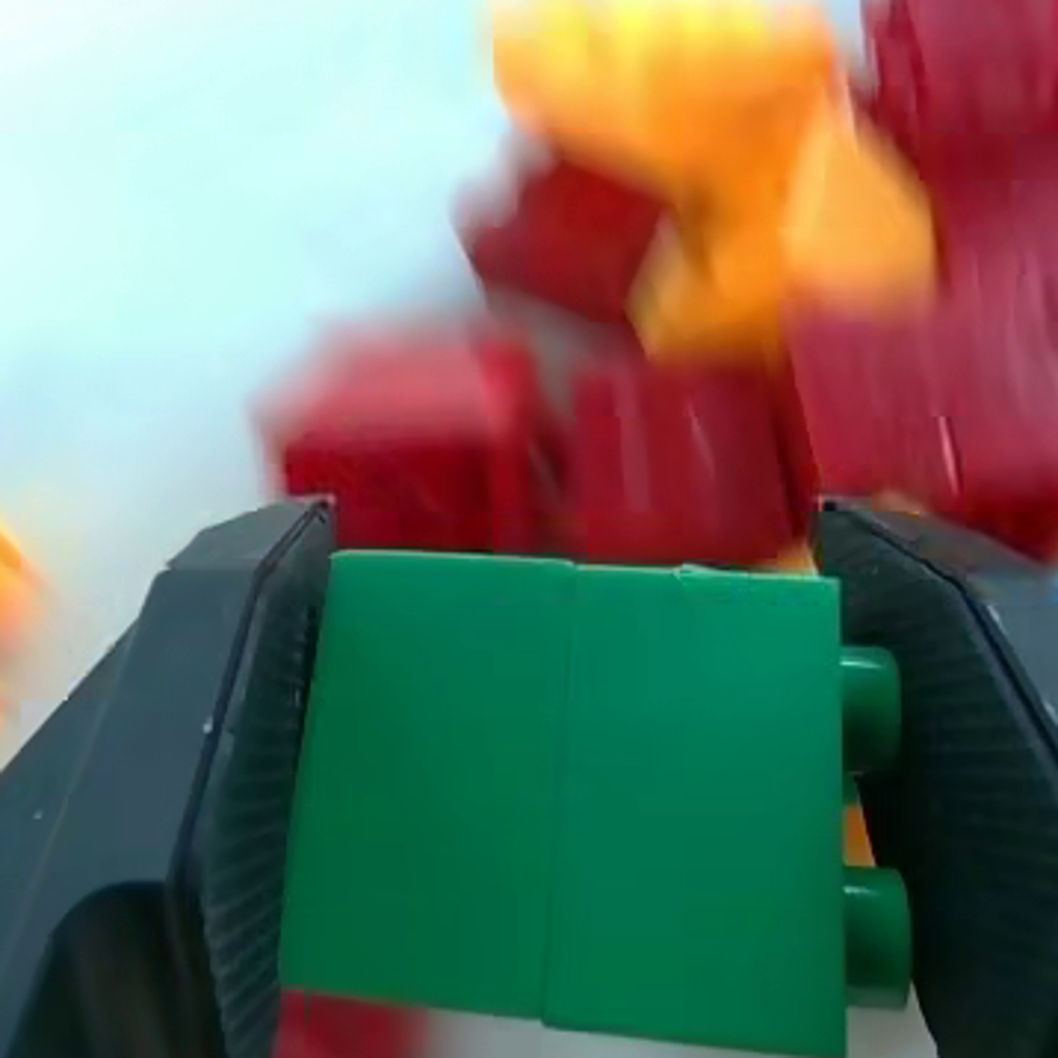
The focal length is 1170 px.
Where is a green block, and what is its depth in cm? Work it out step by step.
Location: (568, 796)
Edge pixels: (589, 1030), (623, 565)
Span in the image = √((623 - 589)² + (1030 - 565)²) = 466 px
Real span ≈ 3.2 cm
Depth = focal length × real span / span in the image = 1170 × 3.2 / 466 = 8.0 cm
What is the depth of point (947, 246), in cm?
15.5
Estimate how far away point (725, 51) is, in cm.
16.6
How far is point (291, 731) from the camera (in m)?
0.084
